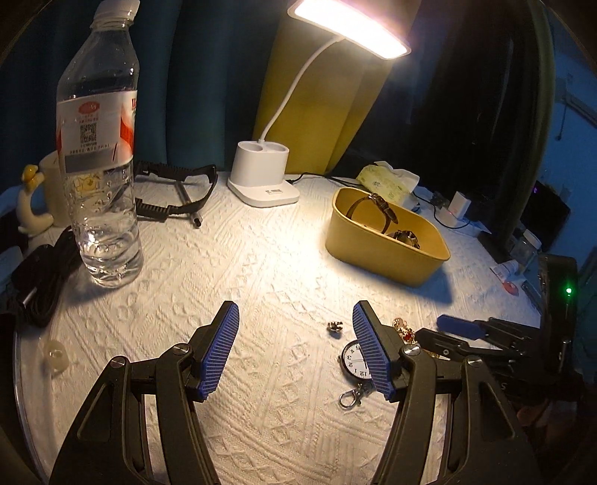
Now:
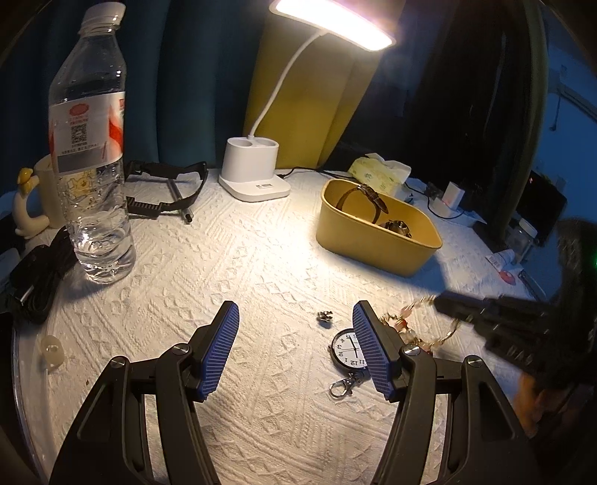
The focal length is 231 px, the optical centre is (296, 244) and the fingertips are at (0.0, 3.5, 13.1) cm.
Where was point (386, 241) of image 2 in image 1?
[395, 252]
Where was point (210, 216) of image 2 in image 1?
[219, 221]
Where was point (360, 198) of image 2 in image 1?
[370, 207]
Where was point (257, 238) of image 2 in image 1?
[267, 245]
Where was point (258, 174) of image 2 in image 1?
[267, 179]
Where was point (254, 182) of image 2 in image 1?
[264, 187]
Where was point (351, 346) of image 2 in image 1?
[361, 356]
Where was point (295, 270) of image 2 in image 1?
[305, 279]
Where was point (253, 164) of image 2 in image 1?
[263, 169]
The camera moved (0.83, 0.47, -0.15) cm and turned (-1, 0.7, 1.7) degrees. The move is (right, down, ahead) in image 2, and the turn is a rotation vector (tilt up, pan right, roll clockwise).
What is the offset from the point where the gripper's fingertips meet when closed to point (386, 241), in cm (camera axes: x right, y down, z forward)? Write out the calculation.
In image 1: (395, 252)
Lens distortion: small
With the camera's turn undone = (395, 252) rotated by (1, -0.7, -1.7) degrees = (392, 245)
Disparity in x = 392 - 386 = 6 px, too small to triangulate
Estimated depth ≈ 23.6 cm
Right of the camera ≈ 9.8 cm
Down from the camera ≈ -0.2 cm
From the fingertips = (right, down, depth) - fingertips = (9.8, -0.2, 23.6) - (0.0, 3.5, 13.1) = (9.8, -3.7, 10.5) cm
Between the fingers? no
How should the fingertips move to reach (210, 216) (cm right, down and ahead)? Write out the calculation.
In image 1: (219, 221)
Lens distortion: small
With the camera's turn undone = (219, 221) rotated by (1, -0.7, -1.7) degrees = (215, 219)
Disparity in x = 215 - 210 = 5 px, too small to triangulate
Estimated depth ≈ 26.7 cm
Right of the camera ≈ -10.5 cm
Down from the camera ≈ -3.3 cm
From the fingertips = (right, down, depth) - fingertips = (-10.5, -3.3, 26.7) - (0.0, 3.5, 13.1) = (-10.5, -6.8, 13.6) cm
Between the fingers? no
